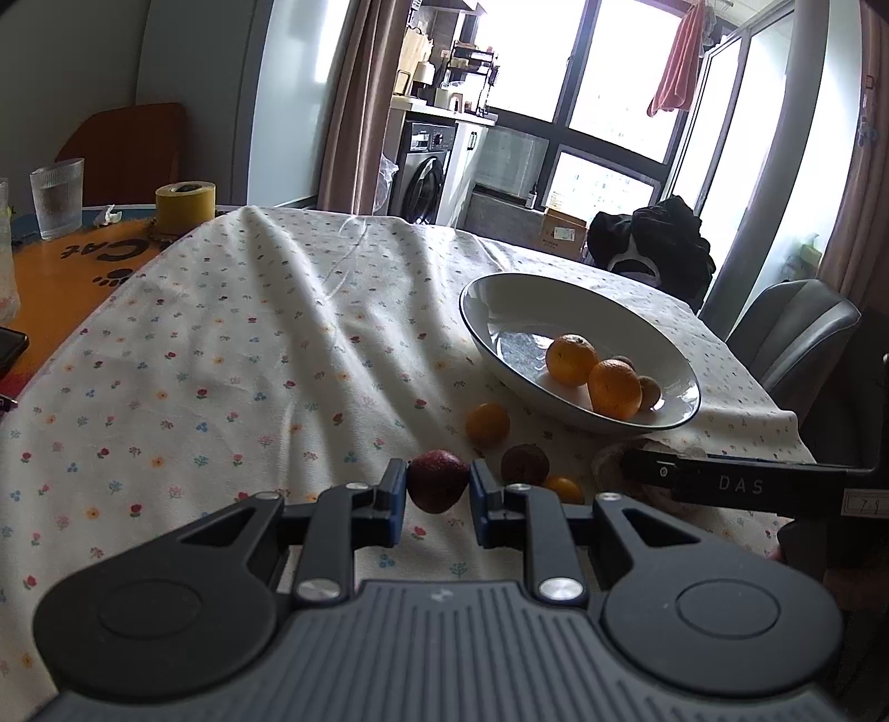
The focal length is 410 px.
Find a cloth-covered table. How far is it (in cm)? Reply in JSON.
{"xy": [234, 356], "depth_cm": 24.8}
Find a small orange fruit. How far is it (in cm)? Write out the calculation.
Position in the image: (488, 424)
Opposite edges: (466, 436), (508, 415)
Apparent size = √((508 - 466)² + (436 - 415)²) = 47 px
Physical size ≈ 2.7 cm
Depth = focal length · physical size / apparent size = 410 · 2.7 / 47 = 23.6 cm
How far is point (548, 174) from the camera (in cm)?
255.3
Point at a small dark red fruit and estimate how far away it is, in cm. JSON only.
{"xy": [438, 481], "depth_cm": 13.5}
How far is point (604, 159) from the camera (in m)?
2.353
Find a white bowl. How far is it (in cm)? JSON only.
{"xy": [562, 317], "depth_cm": 36.9}
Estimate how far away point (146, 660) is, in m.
0.035
